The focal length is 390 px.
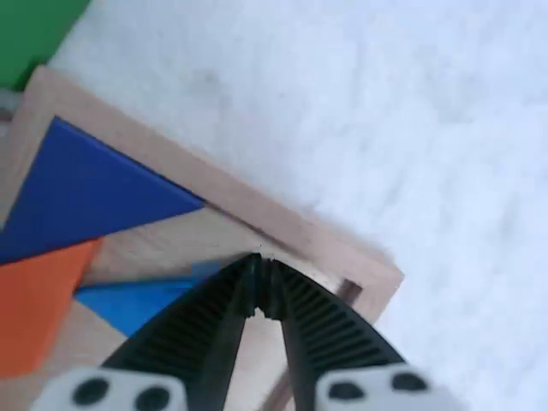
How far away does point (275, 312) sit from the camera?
11.0cm

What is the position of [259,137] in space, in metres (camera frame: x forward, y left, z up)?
(0.111, 0.007, 0.020)

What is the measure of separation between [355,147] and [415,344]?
2.80 inches

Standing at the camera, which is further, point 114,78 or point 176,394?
point 114,78

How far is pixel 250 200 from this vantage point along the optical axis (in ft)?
0.366

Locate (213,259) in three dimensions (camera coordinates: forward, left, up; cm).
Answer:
(11.9, 2.1, -1.7)

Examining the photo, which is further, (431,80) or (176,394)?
(431,80)

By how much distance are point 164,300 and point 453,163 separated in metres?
0.096

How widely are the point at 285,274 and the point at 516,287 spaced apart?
0.258 ft

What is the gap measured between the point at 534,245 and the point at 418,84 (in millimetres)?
65

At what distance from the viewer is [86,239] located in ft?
0.360

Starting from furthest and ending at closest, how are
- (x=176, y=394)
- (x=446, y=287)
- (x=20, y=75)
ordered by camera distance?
(x=446, y=287) → (x=20, y=75) → (x=176, y=394)

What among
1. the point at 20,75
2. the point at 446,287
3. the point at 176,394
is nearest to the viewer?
the point at 176,394

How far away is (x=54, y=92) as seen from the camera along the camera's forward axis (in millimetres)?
98

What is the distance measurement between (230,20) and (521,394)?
0.520 feet

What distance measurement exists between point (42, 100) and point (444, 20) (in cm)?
10.8

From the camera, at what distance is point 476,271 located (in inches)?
4.95

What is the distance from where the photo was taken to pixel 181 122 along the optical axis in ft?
0.357

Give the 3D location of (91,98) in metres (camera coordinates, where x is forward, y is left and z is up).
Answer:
(0.100, 0.049, 0.028)

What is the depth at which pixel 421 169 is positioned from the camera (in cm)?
11.6

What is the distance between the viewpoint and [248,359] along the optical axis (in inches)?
5.07

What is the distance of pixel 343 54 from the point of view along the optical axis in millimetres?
106
